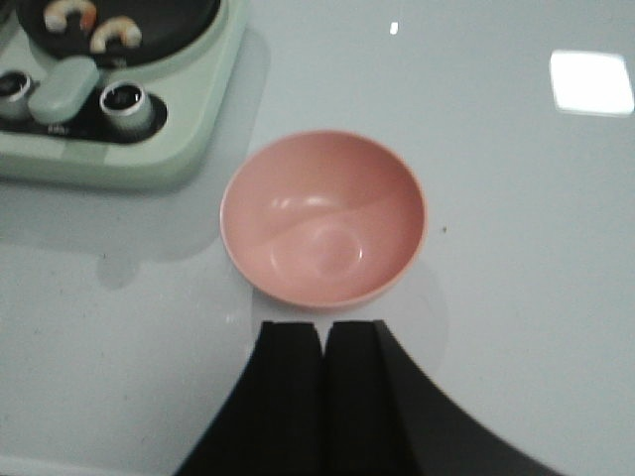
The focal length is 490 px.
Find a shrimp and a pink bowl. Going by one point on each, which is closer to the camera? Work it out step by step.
Shrimp: pixel (120, 27), depth ≈ 40.9 cm
Pink bowl: pixel (322, 212), depth ≈ 36.5 cm
Comparison: 36.5 < 40.9
Closer: pink bowl
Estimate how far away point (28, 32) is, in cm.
39.1
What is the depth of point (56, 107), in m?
0.310
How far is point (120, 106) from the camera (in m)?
0.340
